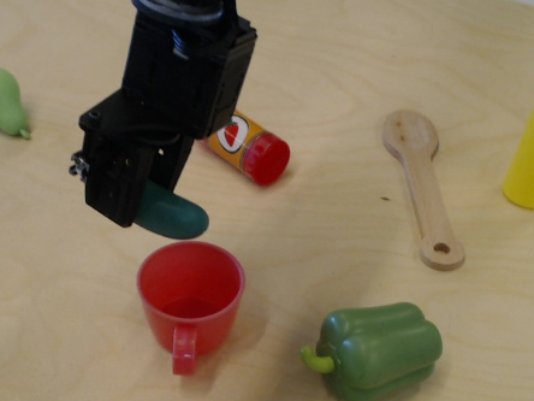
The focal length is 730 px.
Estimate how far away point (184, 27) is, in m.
0.30
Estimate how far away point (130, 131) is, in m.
0.33
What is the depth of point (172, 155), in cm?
37.2
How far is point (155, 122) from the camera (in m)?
0.32
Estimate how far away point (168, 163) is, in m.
0.38
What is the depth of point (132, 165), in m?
0.33
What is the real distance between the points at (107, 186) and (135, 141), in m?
0.04
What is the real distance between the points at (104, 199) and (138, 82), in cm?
6.4
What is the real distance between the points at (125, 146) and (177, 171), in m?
0.06
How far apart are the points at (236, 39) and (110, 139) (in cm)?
7.2
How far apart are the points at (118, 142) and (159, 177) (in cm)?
6.0
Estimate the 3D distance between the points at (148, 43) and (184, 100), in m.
0.03
